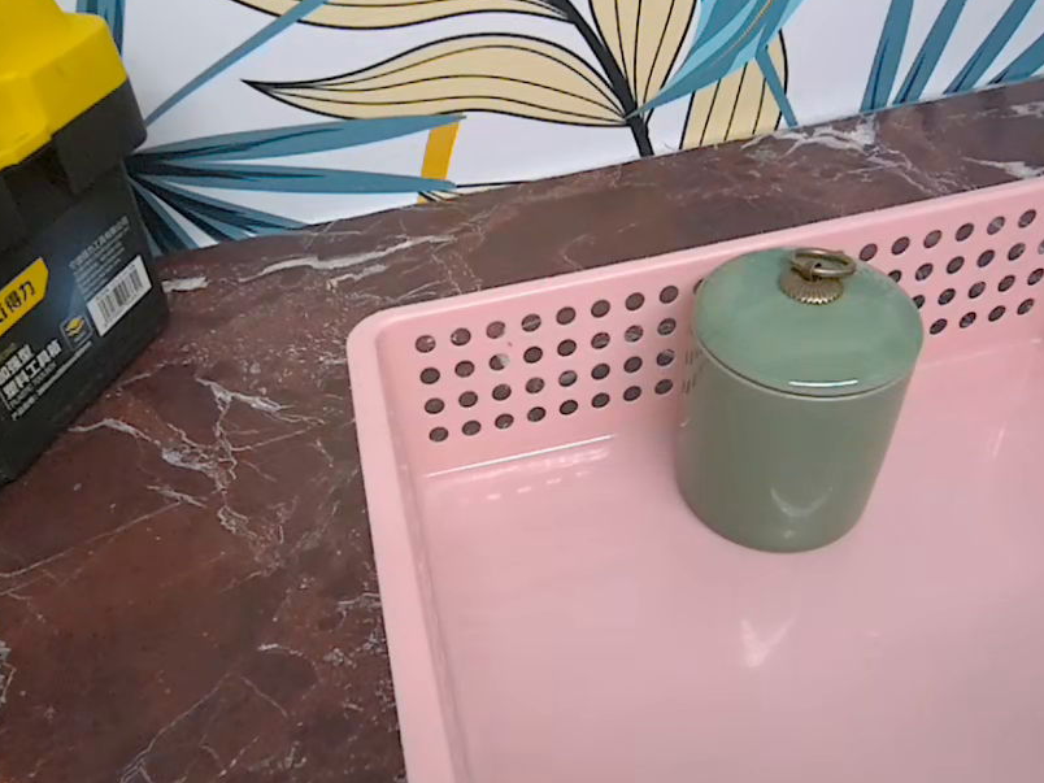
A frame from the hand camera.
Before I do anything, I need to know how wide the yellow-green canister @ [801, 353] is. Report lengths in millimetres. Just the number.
75
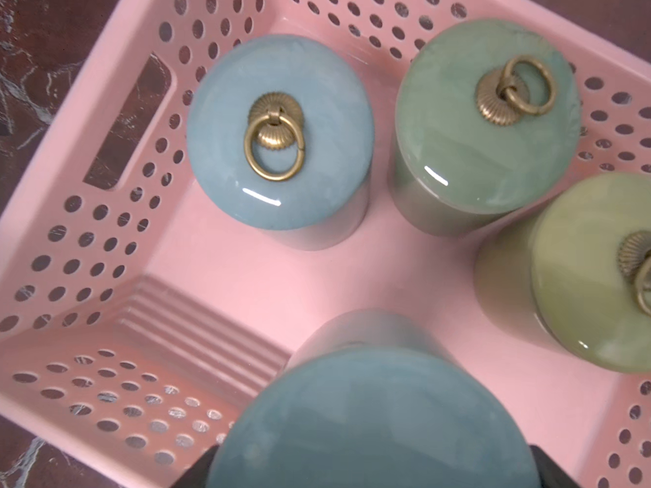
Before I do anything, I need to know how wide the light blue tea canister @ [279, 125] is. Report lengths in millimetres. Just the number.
78
